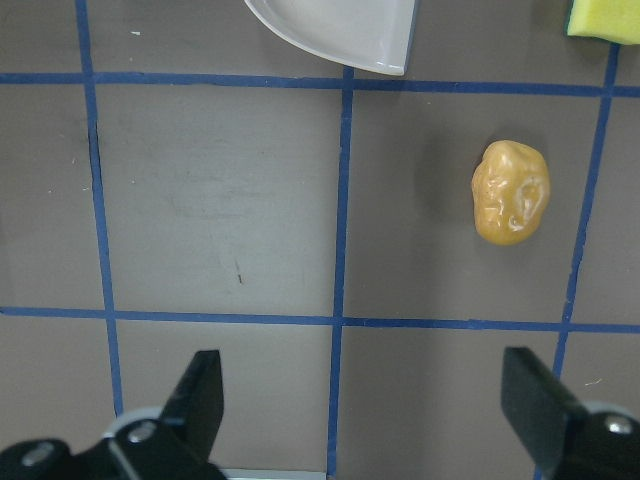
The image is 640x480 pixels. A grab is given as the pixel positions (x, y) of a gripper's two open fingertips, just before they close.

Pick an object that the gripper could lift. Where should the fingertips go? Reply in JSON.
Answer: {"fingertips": [[457, 195], [554, 195]]}

